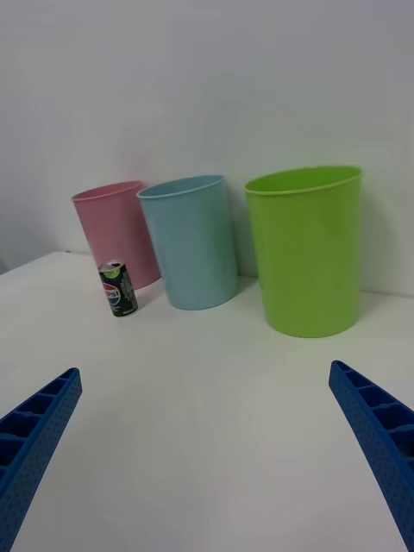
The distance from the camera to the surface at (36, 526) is 33.6 cm.
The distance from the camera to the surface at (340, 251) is 42.9 cm.
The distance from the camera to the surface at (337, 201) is 39.7 cm.
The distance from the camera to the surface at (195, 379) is 46.9 cm.
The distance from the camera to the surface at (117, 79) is 65.2 cm.
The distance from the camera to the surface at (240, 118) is 55.0 cm.
